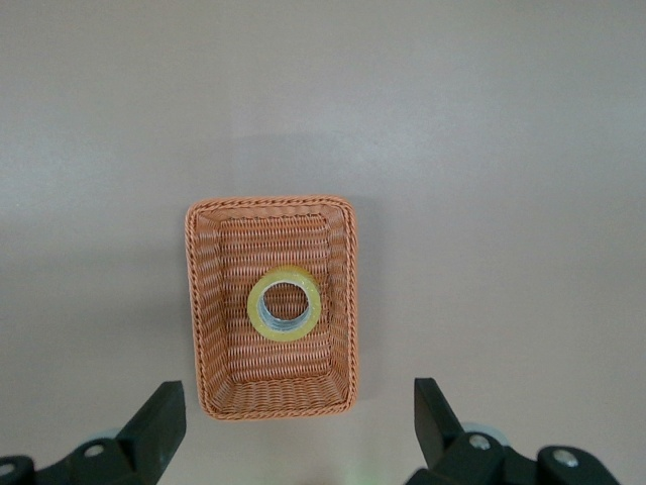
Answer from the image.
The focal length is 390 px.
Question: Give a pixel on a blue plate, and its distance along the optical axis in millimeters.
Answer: Not in the image

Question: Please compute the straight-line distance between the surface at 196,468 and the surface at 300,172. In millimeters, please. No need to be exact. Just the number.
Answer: 536

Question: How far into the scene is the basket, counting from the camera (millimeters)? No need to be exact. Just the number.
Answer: 581

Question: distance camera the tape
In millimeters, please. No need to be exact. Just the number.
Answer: 639

